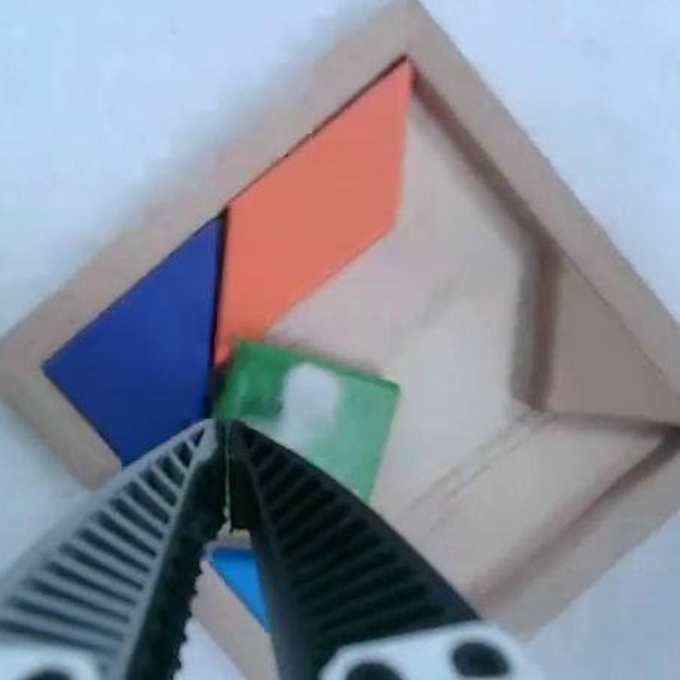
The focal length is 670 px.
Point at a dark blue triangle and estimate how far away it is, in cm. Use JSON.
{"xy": [146, 361], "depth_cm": 14.1}
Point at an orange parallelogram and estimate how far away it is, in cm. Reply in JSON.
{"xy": [318, 213], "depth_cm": 14.4}
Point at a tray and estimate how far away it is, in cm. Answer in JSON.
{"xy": [563, 193], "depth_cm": 14.7}
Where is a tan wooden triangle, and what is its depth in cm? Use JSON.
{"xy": [591, 361], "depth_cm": 14.9}
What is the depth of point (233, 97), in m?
0.149
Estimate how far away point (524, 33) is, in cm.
15.2
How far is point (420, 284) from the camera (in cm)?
15.0
